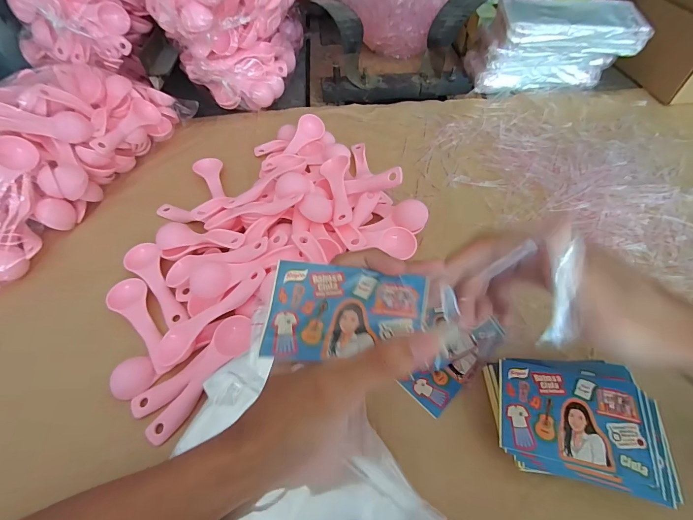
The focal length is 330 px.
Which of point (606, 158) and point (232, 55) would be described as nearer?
point (606, 158)

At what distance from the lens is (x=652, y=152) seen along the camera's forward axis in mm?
417

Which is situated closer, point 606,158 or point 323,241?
point 323,241

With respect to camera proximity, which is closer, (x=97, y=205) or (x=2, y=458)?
(x=2, y=458)

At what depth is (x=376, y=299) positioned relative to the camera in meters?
0.20

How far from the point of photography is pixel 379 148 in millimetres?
456

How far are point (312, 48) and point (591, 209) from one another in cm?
59.2

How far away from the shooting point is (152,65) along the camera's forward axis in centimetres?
47.2

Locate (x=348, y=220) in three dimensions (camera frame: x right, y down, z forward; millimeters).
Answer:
(2, -39, 326)

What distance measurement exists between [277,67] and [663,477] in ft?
1.99

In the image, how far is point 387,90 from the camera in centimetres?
53.1

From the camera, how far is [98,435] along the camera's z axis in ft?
1.12

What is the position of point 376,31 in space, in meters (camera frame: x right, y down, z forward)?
(0.050, -0.381, 0.556)

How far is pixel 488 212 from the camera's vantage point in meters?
0.37

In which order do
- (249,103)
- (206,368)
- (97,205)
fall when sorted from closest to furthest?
(206,368), (97,205), (249,103)

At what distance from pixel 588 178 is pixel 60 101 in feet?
2.02

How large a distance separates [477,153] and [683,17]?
1.210 feet

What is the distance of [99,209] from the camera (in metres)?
0.41

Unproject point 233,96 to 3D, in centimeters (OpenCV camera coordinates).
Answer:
(-17.0, -24.5, 49.9)

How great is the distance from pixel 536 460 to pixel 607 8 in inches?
24.12

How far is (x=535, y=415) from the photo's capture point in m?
0.23

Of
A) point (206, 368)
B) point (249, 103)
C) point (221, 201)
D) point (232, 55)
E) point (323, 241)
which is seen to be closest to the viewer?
point (206, 368)

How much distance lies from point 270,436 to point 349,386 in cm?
5.1
